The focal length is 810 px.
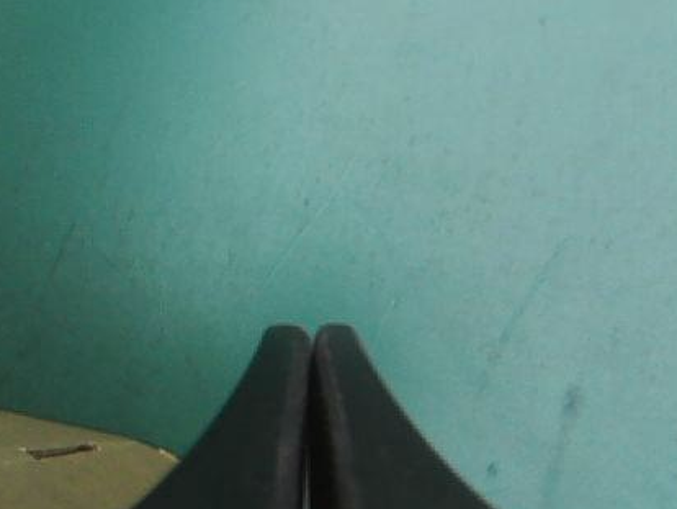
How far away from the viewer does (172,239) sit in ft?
0.99

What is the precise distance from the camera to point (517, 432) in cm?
30.0

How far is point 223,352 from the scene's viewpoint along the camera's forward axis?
11.81 inches

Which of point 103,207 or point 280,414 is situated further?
point 103,207

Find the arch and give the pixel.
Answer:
[58,485]

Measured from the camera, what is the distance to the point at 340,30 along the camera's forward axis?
1.017 ft

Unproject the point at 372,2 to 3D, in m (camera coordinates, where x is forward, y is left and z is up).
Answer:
(0.311, -0.013, 0.099)

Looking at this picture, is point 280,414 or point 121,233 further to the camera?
point 121,233

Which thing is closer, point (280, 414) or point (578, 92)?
point (280, 414)

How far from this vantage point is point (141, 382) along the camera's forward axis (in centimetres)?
29.9

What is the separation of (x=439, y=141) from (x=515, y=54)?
0.150 ft

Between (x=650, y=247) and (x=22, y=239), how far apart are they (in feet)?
0.77

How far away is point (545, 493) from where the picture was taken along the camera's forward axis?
0.979 feet

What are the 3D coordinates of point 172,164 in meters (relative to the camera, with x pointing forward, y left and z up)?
(0.304, 0.063, 0.034)

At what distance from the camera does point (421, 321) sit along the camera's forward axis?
30.2 cm

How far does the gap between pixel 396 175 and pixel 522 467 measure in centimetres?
11.2

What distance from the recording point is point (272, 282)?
30.2 cm
